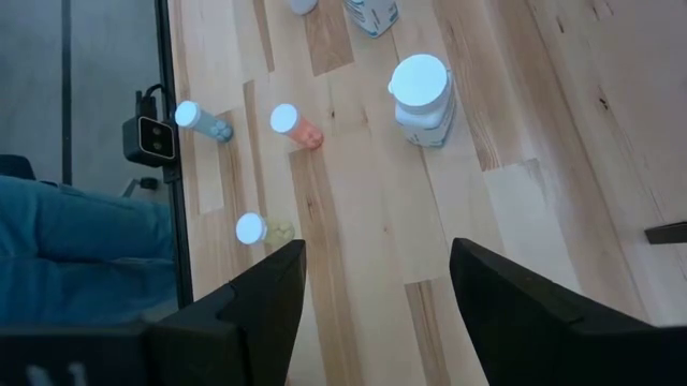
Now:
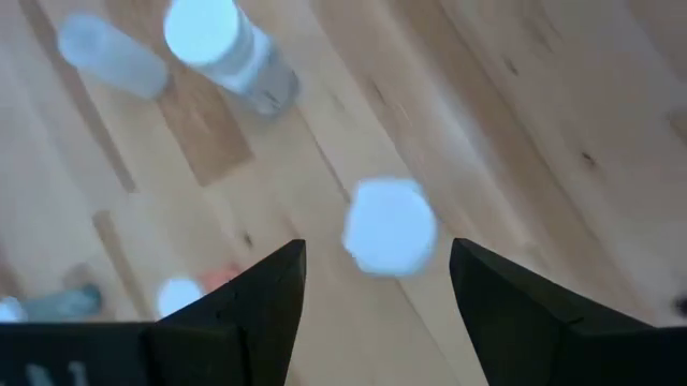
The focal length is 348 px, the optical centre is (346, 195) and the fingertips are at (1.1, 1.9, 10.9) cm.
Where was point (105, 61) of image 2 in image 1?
out of view
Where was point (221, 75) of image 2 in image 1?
out of view
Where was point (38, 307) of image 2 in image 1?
[203, 118]
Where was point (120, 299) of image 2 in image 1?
[243, 137]
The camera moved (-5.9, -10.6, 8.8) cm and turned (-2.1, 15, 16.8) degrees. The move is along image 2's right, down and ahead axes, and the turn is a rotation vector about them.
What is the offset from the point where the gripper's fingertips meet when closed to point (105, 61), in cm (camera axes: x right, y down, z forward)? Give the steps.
Match in image 1: out of view, so can't triangulate
Depth ≈ 20.6 cm
Right of the camera ≈ -14.5 cm
Down from the camera ≈ -8.1 cm
From the fingertips = (right, down, depth) − fingertips = (-14.5, -8.1, 20.6) − (1.1, 1.9, 10.9) = (-15.6, -10.0, 9.7) cm
Is that point where the fingertips would close? no
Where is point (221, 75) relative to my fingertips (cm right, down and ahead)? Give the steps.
Match in image 1: out of view, so can't triangulate
Depth ≈ 18.1 cm
Right of the camera = (x − centre x) × depth ÷ focal length = (221 − 346) × 18.1 ÷ 348 = -6.5 cm
Down from the camera = (y − centre y) × depth ÷ focal length = (75 − 195) × 18.1 ÷ 348 = -6.2 cm
From the fingertips = (right, down, depth) − fingertips = (-6.5, -6.2, 18.1) − (1.1, 1.9, 10.9) = (-7.6, -8.1, 7.2) cm
Is that point where the fingertips would close? no
